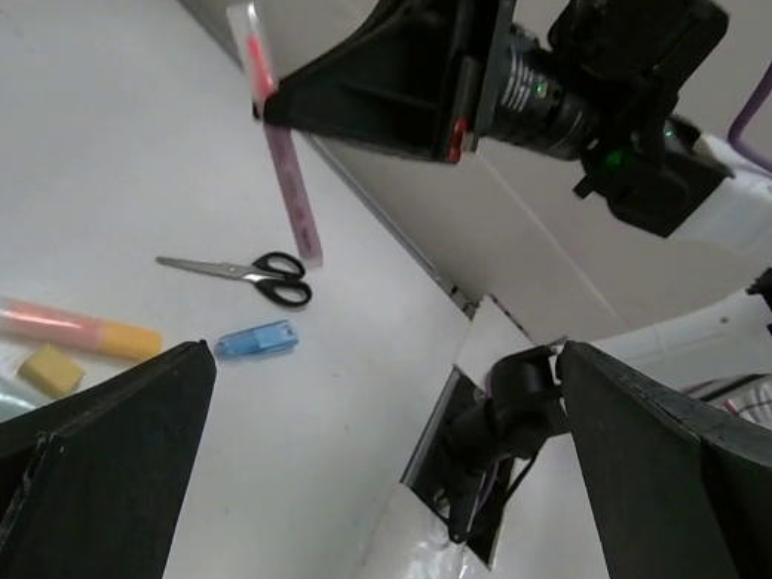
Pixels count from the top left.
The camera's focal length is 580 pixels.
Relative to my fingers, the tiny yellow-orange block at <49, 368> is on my left.
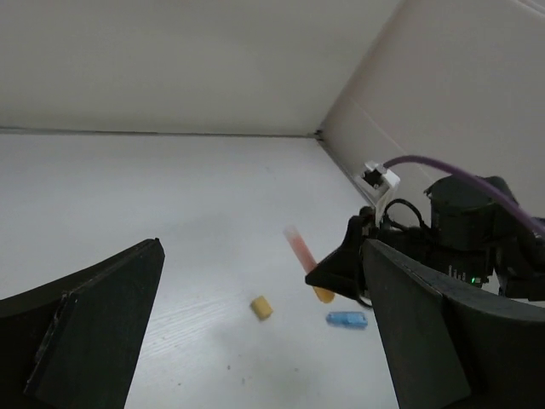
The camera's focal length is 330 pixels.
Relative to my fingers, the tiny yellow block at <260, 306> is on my left.
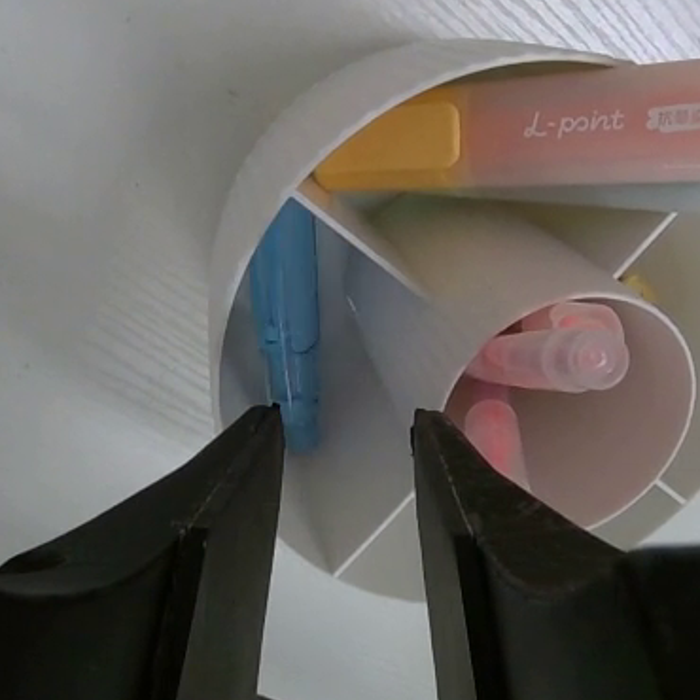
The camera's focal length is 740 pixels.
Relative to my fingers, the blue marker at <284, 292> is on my left.
